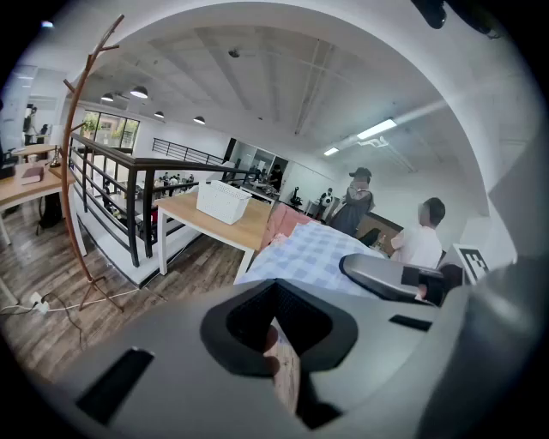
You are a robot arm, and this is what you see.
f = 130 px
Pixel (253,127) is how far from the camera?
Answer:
Estimated at 5381 mm.
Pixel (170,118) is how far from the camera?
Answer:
Estimated at 4485 mm.
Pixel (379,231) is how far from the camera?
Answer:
Estimated at 2467 mm.
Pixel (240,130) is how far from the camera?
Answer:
Estimated at 5417 mm.
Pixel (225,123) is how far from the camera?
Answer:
Estimated at 5217 mm.
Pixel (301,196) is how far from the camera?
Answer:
Estimated at 6206 mm.
